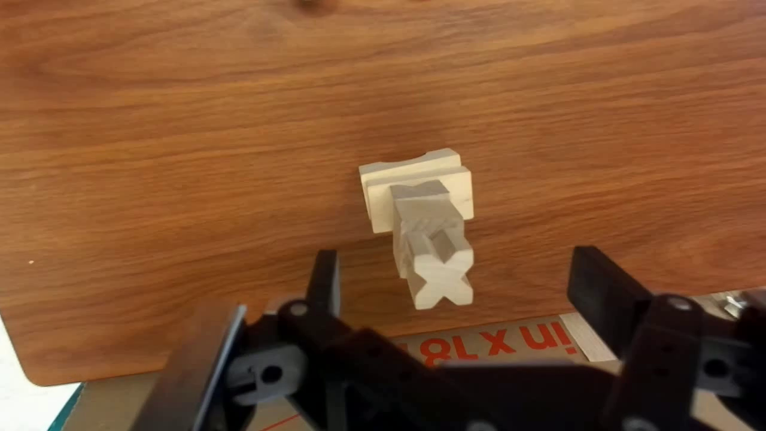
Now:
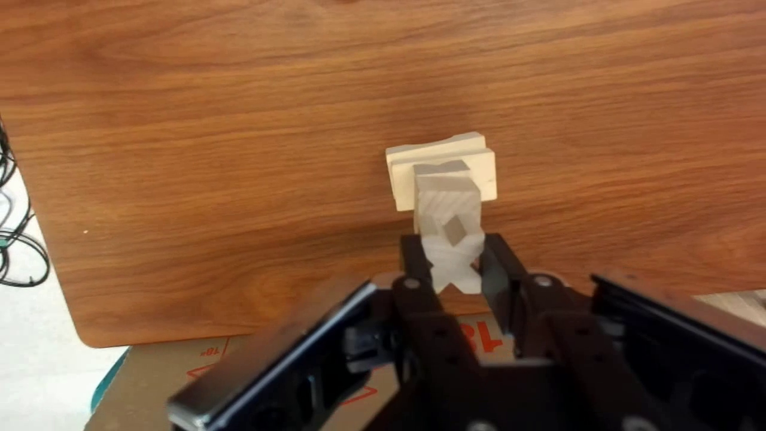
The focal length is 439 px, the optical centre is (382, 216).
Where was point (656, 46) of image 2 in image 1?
[620, 64]
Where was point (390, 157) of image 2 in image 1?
[365, 177]
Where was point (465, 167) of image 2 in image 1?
[444, 190]
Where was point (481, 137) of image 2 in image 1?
[456, 155]
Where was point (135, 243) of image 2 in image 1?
[89, 272]
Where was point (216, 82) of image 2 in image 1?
[176, 99]
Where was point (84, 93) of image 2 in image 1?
[27, 111]
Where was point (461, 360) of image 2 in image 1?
on the gripper
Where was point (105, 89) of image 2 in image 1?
[50, 107]
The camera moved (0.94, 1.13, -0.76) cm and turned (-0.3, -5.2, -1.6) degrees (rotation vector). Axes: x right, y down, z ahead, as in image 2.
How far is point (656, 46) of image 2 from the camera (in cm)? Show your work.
In image 1: (620, 64)
Lens distortion: small
Corrected for the turn = (620, 64) rotated by (0.3, 5.2, 1.6) degrees = (679, 60)
Disparity in x = 679 - 656 = 23 px
Pixels from centre = 679 - 382 = 297 px
Depth = (focal length * move right - pixels from centre * move ahead) / disparity = (439 * 0.94 - 297 * (-0.76)) / 23 = (412.66 - (-225.72)) / 23 = 638.38 / 23 = 27.8 cm
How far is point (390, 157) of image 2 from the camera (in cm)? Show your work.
In image 1: (365, 177)
Lens distortion: small
Corrected for the turn = (365, 177) rotated by (0.3, 5.2, 1.6) degrees = (406, 175)
Disparity in y = 175 - 157 = 18 px
Pixels from centre = 175 - 216 = -41 px
Depth = (focal length * move down - pixels from centre * move ahead) / disparity = (439 * 1.13 - (-41) * (-0.76)) / 18 = (496.07 - 31.16) / 18 = 464.91 / 18 = 25.8 cm
